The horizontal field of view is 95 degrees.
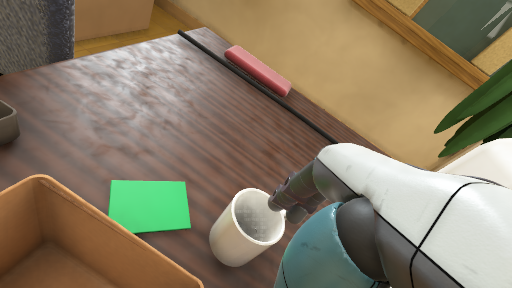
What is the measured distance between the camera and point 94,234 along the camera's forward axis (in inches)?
8.06

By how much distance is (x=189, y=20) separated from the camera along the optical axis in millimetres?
2538

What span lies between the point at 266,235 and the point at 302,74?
239.5cm

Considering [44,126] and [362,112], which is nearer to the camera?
[44,126]

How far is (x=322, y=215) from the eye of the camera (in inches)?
3.84

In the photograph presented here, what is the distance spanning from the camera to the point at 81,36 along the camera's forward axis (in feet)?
5.177

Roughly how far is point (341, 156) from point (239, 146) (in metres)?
0.403

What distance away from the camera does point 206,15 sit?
98.96 inches

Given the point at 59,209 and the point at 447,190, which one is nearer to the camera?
the point at 447,190

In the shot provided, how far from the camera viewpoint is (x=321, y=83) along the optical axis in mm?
2506

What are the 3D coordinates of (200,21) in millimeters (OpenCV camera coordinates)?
(-605, -1336, 2567)

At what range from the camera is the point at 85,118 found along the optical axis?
0.380 meters

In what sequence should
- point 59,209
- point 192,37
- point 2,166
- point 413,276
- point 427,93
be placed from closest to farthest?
point 413,276
point 59,209
point 2,166
point 192,37
point 427,93

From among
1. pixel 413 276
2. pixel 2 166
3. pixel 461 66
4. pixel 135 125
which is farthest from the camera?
pixel 461 66

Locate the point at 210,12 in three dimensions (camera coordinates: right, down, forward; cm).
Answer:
(-48.0, -138.8, 248.5)

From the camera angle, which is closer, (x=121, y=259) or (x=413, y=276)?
(x=413, y=276)

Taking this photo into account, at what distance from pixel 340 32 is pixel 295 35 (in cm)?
42.3

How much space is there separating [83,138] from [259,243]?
0.996ft

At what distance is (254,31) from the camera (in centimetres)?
244.6

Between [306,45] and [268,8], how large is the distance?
20.20 inches

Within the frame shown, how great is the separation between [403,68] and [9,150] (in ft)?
8.682

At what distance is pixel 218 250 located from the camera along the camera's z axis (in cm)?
32.1

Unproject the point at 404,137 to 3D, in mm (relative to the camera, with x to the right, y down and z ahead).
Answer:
(1595, -70, 2528)
